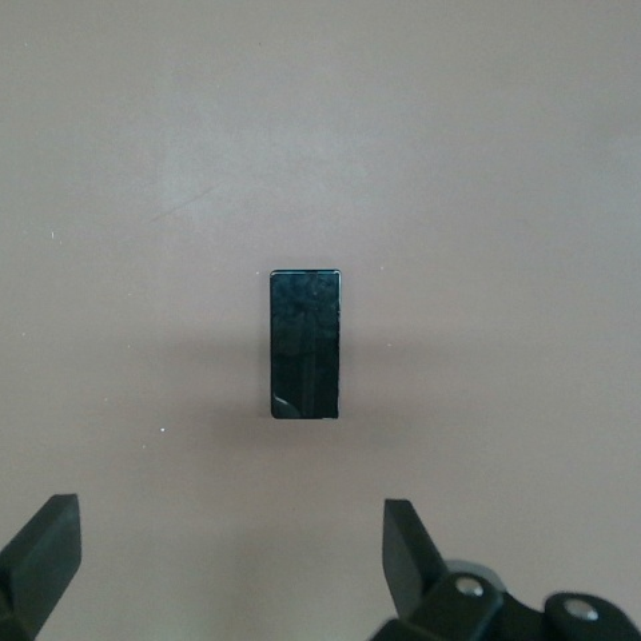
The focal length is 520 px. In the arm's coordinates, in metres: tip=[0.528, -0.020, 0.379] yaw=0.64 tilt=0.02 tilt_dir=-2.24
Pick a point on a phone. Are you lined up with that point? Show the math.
Phone: pixel (303, 294)
Going straight down, the gripper lands at: (263, 335)
Gap right in the picture ≈ 0.041 m
Gap up in the picture ≈ 0.044 m
Picture right, in the arm's axes = (cos(yaw), sin(yaw)) = (cos(0.64), sin(0.64)) = (0.802, 0.597)
Picture up, in the arm's axes = (-sin(yaw), cos(yaw)) = (-0.597, 0.802)
Move = gap right · picture right + gap up · picture up = 0.041 · (0.802, 0.597) + 0.044 · (-0.597, 0.802) = (0.007, 0.060) m
Target = tip + move = (0.528, -0.020) + (0.007, 0.060) = (0.535, 0.040) m
Distance to move = √(0.007² + 0.060²) = 0.060 m
Lined up (within 0.02 m)? 0.060 ≥ 0.02, so no
